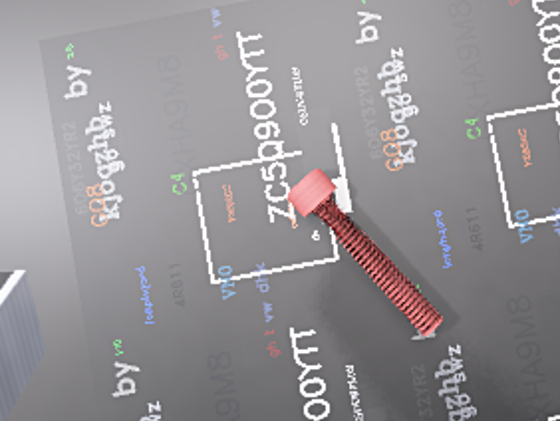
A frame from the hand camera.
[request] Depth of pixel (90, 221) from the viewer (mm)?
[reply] Pixel (90, 221) sits about 208 mm away.
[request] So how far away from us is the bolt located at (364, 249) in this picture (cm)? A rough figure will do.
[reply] Somewhere near 19 cm.
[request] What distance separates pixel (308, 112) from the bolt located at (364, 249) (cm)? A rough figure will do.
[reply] I get 4 cm.
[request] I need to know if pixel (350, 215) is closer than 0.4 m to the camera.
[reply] Yes.
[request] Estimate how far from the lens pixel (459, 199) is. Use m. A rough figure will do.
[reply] Roughly 0.20 m.
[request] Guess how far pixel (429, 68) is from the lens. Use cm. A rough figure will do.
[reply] It's about 19 cm away.
